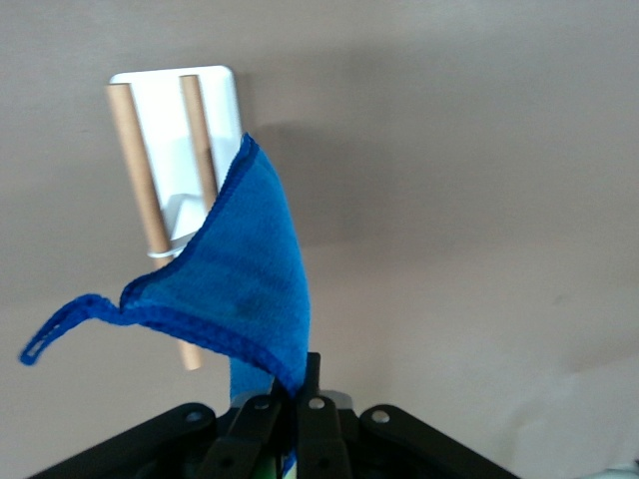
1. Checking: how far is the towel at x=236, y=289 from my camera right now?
13.2 centimetres
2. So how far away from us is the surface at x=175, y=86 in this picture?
35.7 centimetres
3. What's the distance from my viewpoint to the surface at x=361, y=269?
49.6 centimetres
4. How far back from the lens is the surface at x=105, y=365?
47.4 centimetres
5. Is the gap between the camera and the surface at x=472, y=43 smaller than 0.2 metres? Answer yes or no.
no
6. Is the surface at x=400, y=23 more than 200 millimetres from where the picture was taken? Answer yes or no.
yes
